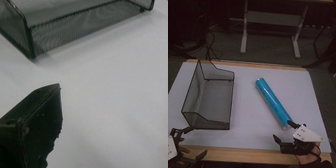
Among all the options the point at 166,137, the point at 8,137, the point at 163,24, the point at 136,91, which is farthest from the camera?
the point at 163,24

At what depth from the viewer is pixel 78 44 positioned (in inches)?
14.13

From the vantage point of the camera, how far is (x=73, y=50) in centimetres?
34.7

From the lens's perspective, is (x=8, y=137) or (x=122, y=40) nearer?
(x=8, y=137)

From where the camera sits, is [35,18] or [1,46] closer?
[1,46]

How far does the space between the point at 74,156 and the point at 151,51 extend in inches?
9.23

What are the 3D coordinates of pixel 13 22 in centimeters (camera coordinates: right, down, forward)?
(-9.8, -8.8, 30.3)

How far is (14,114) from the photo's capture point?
0.072 m

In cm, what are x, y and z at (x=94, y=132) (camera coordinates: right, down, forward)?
(1.3, 5.6, 23.0)

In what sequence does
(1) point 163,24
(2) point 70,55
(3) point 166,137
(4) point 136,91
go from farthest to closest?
(1) point 163,24 → (2) point 70,55 → (4) point 136,91 → (3) point 166,137

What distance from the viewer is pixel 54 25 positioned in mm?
301

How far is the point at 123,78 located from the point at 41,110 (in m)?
0.232

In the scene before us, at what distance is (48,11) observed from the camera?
45.3 cm

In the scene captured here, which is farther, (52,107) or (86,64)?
(86,64)

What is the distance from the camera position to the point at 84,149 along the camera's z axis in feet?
0.706

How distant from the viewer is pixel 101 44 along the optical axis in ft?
1.181

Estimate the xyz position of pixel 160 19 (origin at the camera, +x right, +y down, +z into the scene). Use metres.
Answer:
(0.178, -0.152, 0.440)

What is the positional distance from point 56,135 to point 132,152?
0.478ft

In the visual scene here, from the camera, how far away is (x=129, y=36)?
1.255 ft

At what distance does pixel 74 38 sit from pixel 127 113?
17.4cm

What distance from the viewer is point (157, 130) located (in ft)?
0.747

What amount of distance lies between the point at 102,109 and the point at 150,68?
11.8 cm
